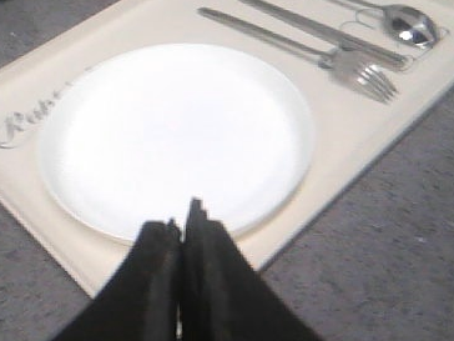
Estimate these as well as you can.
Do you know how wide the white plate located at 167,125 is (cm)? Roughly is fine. Approximately 19 centimetres.
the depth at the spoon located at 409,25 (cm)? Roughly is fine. Approximately 49 centimetres.
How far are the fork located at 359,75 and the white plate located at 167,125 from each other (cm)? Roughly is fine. Approximately 15 centimetres.
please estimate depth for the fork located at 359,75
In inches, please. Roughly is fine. Approximately 18 inches.
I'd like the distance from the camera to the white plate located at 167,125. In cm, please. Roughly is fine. Approximately 44 centimetres.
